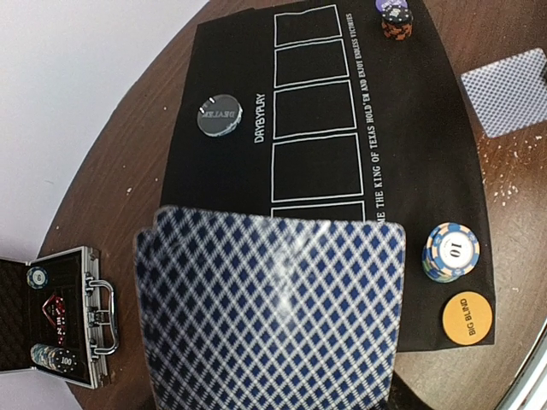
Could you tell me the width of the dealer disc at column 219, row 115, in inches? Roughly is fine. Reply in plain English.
The dealer disc at column 219, row 115 is roughly 2 in across.
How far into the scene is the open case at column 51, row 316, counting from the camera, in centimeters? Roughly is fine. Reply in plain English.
The distance between the lens and the open case at column 51, row 316 is 37 cm.
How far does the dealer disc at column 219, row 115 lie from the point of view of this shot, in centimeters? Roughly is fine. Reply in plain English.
The camera sees the dealer disc at column 219, row 115 at a depth of 35 cm.
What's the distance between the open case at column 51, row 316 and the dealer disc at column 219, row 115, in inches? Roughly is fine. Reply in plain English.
The 3D distance between the open case at column 51, row 316 and the dealer disc at column 219, row 115 comes to 17 in.
